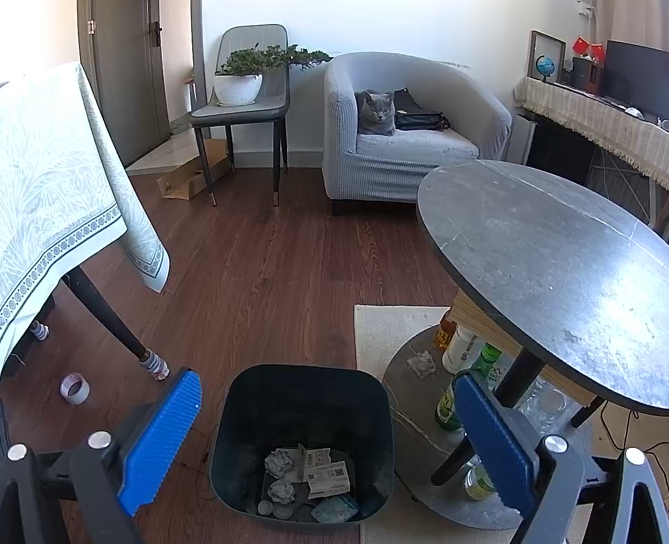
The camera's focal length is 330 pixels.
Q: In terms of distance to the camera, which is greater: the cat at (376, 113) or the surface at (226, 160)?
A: surface at (226, 160)
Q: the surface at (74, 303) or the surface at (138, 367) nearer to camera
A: surface at (138, 367)
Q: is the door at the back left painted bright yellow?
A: no, it's a dull grey-brown
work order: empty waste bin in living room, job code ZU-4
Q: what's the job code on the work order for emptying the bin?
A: ZU-4
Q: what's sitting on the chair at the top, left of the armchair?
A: it's a leafy green plant in a white pot.
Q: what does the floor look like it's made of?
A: dark reddish-brown wood
